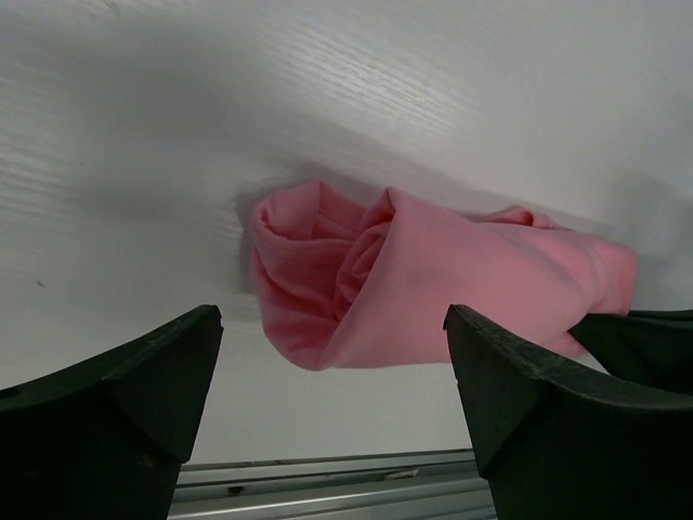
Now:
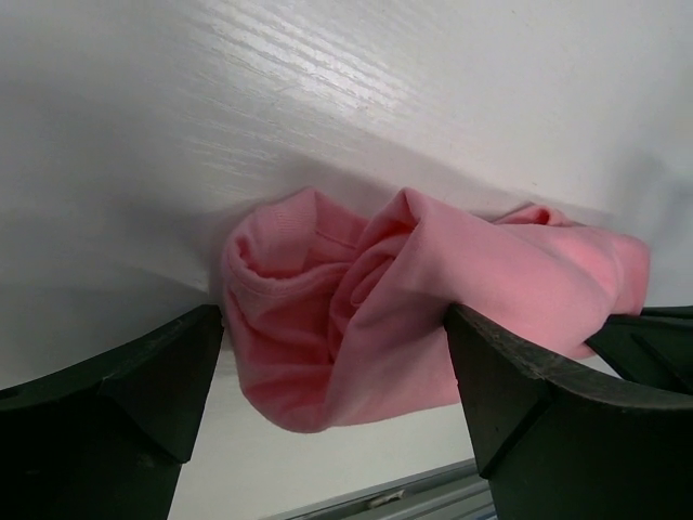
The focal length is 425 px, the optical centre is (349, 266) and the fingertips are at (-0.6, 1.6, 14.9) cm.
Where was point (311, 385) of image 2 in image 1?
[316, 333]
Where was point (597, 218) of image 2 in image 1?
[589, 226]
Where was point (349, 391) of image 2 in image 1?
[346, 343]
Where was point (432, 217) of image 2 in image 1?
[412, 212]
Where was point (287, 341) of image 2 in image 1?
[298, 295]
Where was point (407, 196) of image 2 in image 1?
[390, 194]
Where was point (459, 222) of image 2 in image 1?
[439, 218]
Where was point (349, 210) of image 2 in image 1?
[350, 200]
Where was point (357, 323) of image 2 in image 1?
[357, 290]
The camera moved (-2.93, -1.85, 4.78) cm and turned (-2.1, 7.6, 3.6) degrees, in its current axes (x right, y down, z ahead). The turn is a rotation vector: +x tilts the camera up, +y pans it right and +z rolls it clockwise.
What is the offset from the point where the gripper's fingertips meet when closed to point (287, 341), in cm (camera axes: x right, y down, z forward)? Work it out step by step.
Match in image 1: (298, 295)
Lens distortion: small
Corrected for the turn = (298, 295) rotated by (2.1, -7.6, -3.6) degrees = (241, 285)
Parallax in y = 285 − 341 = -56 px
Pixels from centre = 285 − 266 = 19 px
Depth = (focal length × move down − pixels from centre × move ahead) / parallax = (425 × (-1.85) − 19 × 4.78) / (-56) = (-786.25 − 90.82) / (-56) = -877.07 / (-56) = 15.7 cm
Right of the camera = (x − centre x) × depth / focal length = (287 − 349) × 15.7 / 425 = -2.3 cm
Down from the camera = (y − centre y) × depth / focal length = (341 − 266) × 15.7 / 425 = 2.8 cm
Offset = (right, down, depth) − fingertips = (-2.3, 2.8, 15.7) − (-0.6, 1.6, 14.9) = (-1.7, 1.2, 0.8) cm
Would closing now pinch that exact spot? maybe
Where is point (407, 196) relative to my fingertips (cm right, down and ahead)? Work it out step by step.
Match in image 1: (390, 194)
Lens distortion: small
Corrected for the turn = (390, 194) rotated by (2.1, -7.6, -3.6) degrees = (329, 177)
Parallax in x = 329 − 407 = -78 px
Pixels from centre = 329 − 349 = -20 px
Depth = (focal length × move right − pixels from centre × move ahead) / parallax = (425 × (-2.93) − (-20) × 4.78) / (-78) = (-1245.25 − (-95.6)) / (-78) = -1149.65 / (-78) = 14.7 cm
Right of the camera = (x − centre x) × depth / focal length = (407 − 349) × 14.7 / 425 = 2.0 cm
Down from the camera = (y − centre y) × depth / focal length = (196 − 266) × 14.7 / 425 = -2.4 cm
Offset = (right, down, depth) − fingertips = (2.0, -2.4, 14.7) − (-0.6, 1.6, 14.9) = (2.6, -4.0, -0.2) cm
Would closing now pinch that exact spot? no
